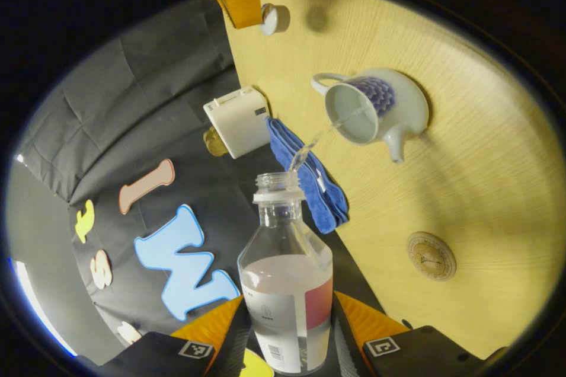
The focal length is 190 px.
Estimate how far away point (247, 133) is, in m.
0.527
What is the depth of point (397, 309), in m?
0.493
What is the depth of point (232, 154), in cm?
59.1
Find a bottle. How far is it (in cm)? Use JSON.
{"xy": [285, 256], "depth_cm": 10.0}
